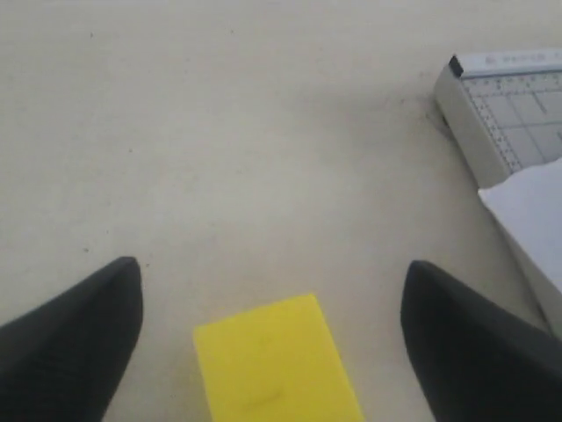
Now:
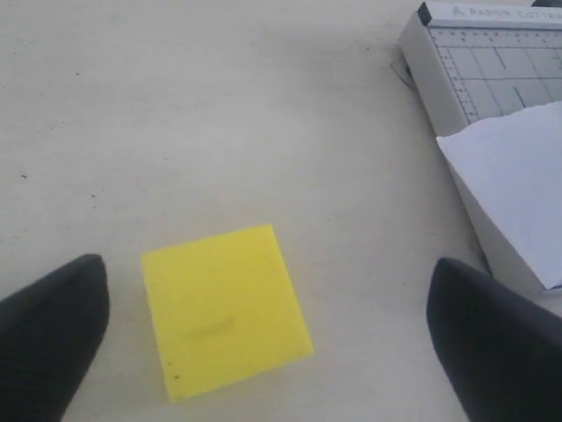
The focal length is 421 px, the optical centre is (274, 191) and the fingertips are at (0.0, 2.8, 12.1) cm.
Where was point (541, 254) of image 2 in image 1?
out of view
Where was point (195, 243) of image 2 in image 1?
[243, 318]
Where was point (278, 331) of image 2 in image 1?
[327, 404]
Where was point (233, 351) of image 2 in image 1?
out of view
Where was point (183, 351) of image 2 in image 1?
out of view
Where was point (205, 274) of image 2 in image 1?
[254, 348]
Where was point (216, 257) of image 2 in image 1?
[263, 329]
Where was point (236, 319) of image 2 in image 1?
[285, 392]
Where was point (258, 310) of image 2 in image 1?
[306, 383]
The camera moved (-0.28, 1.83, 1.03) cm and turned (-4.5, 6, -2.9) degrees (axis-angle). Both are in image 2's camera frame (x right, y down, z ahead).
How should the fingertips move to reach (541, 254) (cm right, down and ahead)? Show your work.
In image 1: out of view, so can't triangulate
Depth ≈ 25.0 cm
Right of the camera ≈ 15.6 cm
Down from the camera ≈ 3.7 cm
From the fingertips = (right, down, depth) − fingertips = (15.6, 3.7, 25.0) − (0.0, 2.8, 12.1) = (15.6, 0.9, 12.9) cm
If I closed now, would that point be between the fingertips? no
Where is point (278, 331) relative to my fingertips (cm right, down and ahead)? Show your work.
In image 1: (327, 404)
Lens distortion: small
With the camera's turn undone = (327, 404) rotated by (4.5, -6, 2.9) degrees = (272, 364)
Disparity in y = 364 − 331 = 33 px
Pixels from centre = 364 − 191 = 173 px
Depth = (focal length × move down − pixels from centre × move ahead) / disparity = (421 × 1.83 − 173 × 1.03) / 33 = (770.43 − 178.19) / 33 = 592.24 / 33 = 17.9 cm
Right of the camera = (x − centre x) × depth / focal length = (278 − 274) × 17.9 / 421 = 0.2 cm
Down from the camera = (y − centre y) × depth / focal length = (331 − 191) × 17.9 / 421 = 6.0 cm
From the fingertips = (right, down, depth) − fingertips = (0.2, 6.0, 17.9) − (0.0, 2.8, 12.1) = (0.2, 3.2, 5.8) cm
If I closed now, would that point be between the fingertips? no
